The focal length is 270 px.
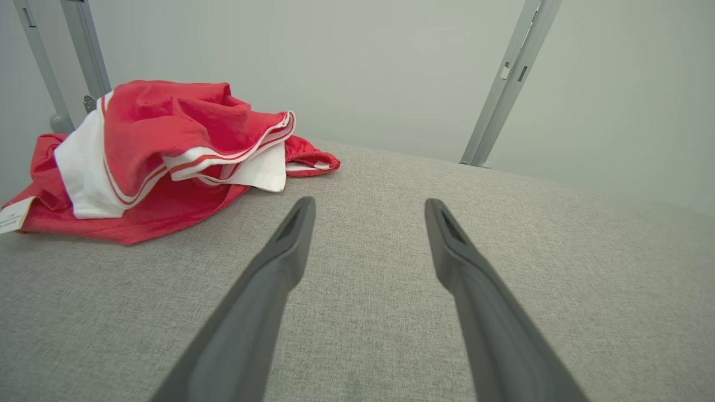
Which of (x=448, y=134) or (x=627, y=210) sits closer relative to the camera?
(x=627, y=210)

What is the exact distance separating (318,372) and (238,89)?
0.695 m

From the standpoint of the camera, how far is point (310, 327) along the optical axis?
7.50 inches

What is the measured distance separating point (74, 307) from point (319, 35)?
0.628 meters

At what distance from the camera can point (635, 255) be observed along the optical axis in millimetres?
310

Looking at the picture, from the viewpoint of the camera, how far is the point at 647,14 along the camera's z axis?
21.59 inches

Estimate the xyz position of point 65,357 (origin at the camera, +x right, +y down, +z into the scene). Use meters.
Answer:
(-0.177, 0.100, 0.153)

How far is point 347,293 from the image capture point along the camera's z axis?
21.5 cm

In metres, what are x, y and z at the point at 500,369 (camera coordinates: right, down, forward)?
(0.029, 0.036, 0.055)

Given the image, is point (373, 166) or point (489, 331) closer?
point (489, 331)

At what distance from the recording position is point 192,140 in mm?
178

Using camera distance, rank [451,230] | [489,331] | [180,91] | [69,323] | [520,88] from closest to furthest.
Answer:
1. [489,331]
2. [451,230]
3. [69,323]
4. [180,91]
5. [520,88]

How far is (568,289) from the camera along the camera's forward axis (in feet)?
0.815

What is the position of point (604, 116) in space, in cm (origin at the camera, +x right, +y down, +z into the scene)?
(63.4, -19.3, 67.7)

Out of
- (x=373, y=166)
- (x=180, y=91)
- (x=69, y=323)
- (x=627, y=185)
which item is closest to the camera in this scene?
(x=69, y=323)

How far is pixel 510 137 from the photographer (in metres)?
0.732

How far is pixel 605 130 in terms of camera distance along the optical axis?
69.5 cm

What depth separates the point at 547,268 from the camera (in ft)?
0.874

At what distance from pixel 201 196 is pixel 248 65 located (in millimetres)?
523

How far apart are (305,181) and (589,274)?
0.316m

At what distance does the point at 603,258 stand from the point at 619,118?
61.4 cm

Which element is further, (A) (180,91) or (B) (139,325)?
(A) (180,91)

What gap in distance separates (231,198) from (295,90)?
0.494m
